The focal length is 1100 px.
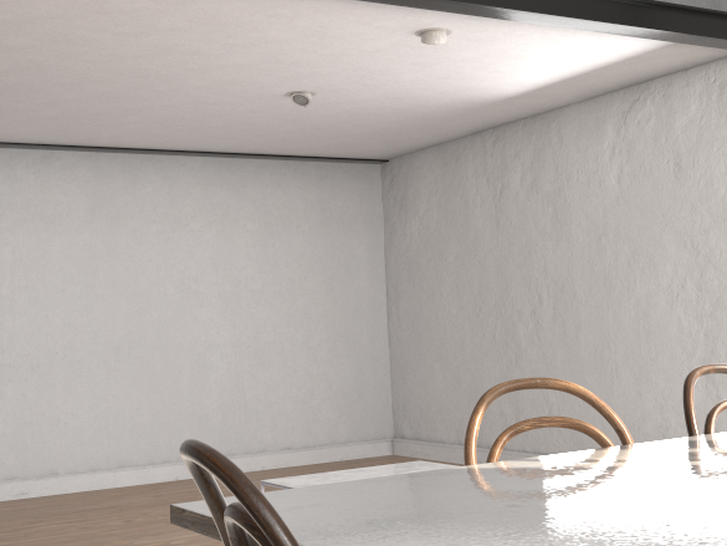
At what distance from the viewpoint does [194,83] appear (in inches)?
244

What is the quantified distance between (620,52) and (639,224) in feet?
4.14

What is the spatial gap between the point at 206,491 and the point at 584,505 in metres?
0.52

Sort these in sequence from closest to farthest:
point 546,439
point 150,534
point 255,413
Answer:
point 150,534 < point 546,439 < point 255,413

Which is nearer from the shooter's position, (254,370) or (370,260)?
(254,370)

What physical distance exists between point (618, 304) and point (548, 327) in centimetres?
71

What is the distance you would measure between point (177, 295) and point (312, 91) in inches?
100

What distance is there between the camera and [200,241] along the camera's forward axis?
8546 mm

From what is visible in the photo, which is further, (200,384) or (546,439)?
(200,384)

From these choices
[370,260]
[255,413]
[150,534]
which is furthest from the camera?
[370,260]

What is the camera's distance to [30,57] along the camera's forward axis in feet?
18.0

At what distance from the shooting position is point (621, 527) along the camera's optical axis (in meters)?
1.35

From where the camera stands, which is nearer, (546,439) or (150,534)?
(150,534)

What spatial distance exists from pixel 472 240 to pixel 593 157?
56.9 inches

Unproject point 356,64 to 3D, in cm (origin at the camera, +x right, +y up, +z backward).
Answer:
(-4, 112, -588)

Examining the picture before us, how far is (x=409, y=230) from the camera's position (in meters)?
9.01

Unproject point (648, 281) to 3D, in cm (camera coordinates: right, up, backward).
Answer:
(173, -5, -665)

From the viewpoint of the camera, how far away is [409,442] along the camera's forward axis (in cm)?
900

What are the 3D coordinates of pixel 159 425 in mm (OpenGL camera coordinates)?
(-1510, -1133, -8288)

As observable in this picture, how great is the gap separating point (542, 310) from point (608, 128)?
1.36 metres

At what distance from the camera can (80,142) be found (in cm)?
784

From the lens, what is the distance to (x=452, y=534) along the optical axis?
4.50 feet

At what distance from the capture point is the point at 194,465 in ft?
4.55
